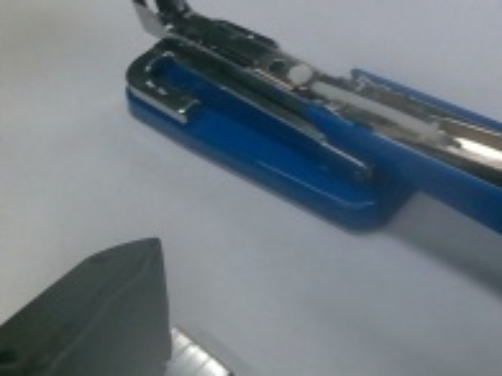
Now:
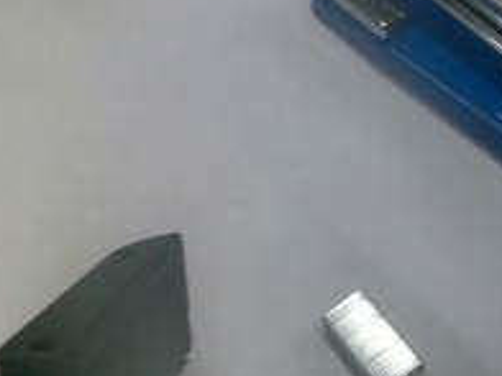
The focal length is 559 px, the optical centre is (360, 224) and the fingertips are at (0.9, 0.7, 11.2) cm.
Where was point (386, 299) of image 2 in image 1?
[200, 327]
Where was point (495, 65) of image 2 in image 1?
[270, 126]
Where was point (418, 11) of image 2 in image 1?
[209, 96]
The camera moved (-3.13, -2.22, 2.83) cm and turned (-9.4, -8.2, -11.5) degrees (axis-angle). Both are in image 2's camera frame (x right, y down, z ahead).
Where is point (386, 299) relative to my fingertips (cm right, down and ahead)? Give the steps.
Match in image 1: (200, 327)
Lens distortion: small
Without the rotation = (200, 327) rotated by (9.4, 8.2, 11.5) degrees = (277, 208)
Parallax in x = 277 − 386 = -109 px
Pixels from centre = 277 − 360 = -83 px
Depth = (focal length × move right − pixels from centre × move ahead) / parallax = (559 × (-3.13) − (-83) × 2.83) / (-109) = (-1749.67 − (-234.89)) / (-109) = -1514.78 / (-109) = 13.9 cm
Right of the camera = (x − centre x) × depth / focal length = (386 − 360) × 13.9 / 559 = 0.6 cm
Down from the camera = (y − centre y) × depth / focal length = (299 − 224) × 13.9 / 559 = 1.9 cm
From the fingertips = (right, down, depth) − fingertips = (0.6, 1.9, 13.9) − (0.9, 0.7, 11.2) = (-0.3, 1.2, 2.7) cm
Between the fingers? no
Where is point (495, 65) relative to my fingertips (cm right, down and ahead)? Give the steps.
Match in image 1: (270, 126)
Lens distortion: small
Without the rotation = (270, 126) rotated by (9.4, 8.2, 11.5) degrees = (380, 21)
Parallax in x = 380 − 495 = -115 px
Pixels from centre = 380 − 360 = 20 px
Depth = (focal length × move right − pixels from centre × move ahead) / parallax = (559 × (-3.13) − 20 × 2.83) / (-115) = (-1749.67 − 56.6) / (-115) = -1806.27 / (-115) = 15.7 cm
Right of the camera = (x − centre x) × depth / focal length = (495 − 360) × 15.7 / 559 = 3.8 cm
Down from the camera = (y − centre y) × depth / focal length = (65 − 224) × 15.7 / 559 = -4.5 cm
From the fingertips = (right, down, depth) − fingertips = (3.8, -4.5, 15.7) − (0.9, 0.7, 11.2) = (2.9, -5.2, 4.5) cm
Between the fingers? no
